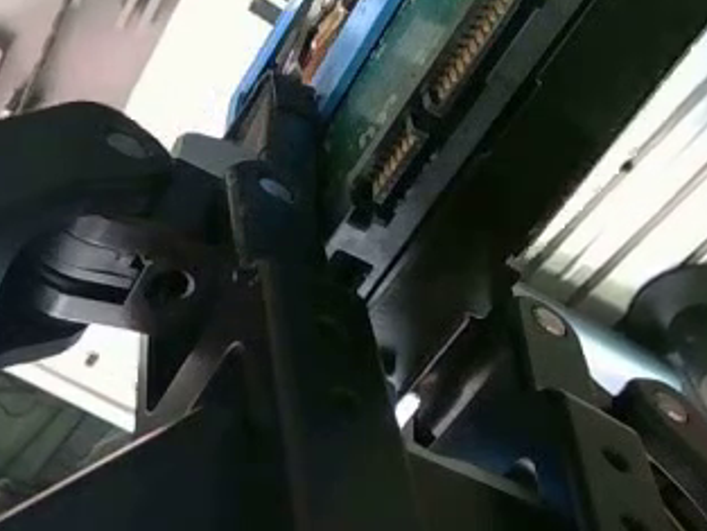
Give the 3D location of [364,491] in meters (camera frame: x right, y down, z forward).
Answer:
(0.001, 0.018, 0.074)

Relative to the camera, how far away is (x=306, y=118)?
0.489 ft

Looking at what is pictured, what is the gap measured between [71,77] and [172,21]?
2.66 inches

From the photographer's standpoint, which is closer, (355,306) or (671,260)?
(355,306)

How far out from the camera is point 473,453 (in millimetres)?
118

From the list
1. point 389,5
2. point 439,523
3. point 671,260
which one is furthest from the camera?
point 671,260

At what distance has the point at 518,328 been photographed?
4.83 inches

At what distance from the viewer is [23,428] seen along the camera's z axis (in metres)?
1.815

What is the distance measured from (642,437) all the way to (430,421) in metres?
0.029

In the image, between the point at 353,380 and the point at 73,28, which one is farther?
the point at 73,28

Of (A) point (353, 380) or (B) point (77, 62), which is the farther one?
(B) point (77, 62)

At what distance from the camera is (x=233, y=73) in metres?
0.509

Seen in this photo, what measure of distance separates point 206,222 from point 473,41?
42 mm

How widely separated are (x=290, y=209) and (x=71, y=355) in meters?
0.550

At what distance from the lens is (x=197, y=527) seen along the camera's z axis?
72 millimetres

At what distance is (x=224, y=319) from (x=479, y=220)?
0.146 feet

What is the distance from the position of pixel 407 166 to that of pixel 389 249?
1.3 cm

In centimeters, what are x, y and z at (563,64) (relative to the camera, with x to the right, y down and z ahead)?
(2.7, -2.6, 11.5)

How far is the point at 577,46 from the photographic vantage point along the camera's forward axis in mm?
114

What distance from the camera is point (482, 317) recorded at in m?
0.131

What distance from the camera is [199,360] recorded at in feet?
0.324

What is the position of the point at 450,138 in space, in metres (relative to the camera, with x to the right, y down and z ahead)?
(0.013, -0.017, 0.121)

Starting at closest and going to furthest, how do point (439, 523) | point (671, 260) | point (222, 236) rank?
point (439, 523), point (222, 236), point (671, 260)
